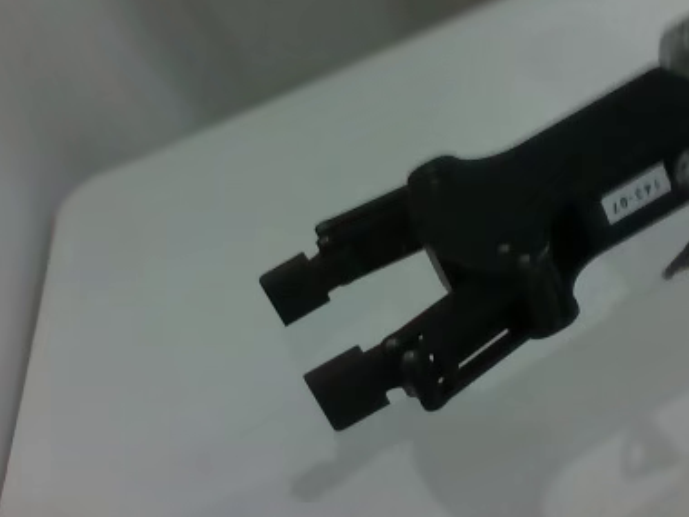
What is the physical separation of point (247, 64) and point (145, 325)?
388 millimetres

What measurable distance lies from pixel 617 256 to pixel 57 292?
282 mm

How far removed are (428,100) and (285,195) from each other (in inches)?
3.22

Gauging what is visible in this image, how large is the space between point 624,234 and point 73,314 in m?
0.309

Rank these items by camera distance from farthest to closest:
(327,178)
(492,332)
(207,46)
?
(207,46) → (327,178) → (492,332)

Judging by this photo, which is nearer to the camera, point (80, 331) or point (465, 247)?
point (465, 247)

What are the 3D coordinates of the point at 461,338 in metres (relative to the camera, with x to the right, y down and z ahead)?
(0.032, 0.022, 0.304)

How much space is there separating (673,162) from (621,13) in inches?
8.80

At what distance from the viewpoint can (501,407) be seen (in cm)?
40.1

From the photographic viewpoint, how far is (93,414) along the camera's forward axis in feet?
1.594

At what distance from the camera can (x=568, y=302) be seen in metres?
0.304

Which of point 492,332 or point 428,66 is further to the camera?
point 428,66

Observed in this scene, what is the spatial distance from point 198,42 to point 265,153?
0.970 feet

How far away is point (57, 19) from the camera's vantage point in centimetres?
67.9

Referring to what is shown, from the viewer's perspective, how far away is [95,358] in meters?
0.510

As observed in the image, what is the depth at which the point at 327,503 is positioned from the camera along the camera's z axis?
40.5 cm

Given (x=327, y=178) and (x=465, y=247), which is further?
(x=327, y=178)

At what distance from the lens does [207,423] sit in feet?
1.489

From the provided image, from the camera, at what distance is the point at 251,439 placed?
43.9cm

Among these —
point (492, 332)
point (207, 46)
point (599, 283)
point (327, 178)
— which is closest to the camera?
point (492, 332)

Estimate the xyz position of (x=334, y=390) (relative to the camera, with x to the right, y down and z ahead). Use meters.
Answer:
(-0.003, 0.037, 0.306)

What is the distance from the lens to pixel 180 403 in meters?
0.468

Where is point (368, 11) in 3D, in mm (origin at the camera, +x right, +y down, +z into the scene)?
(19, -195, 873)
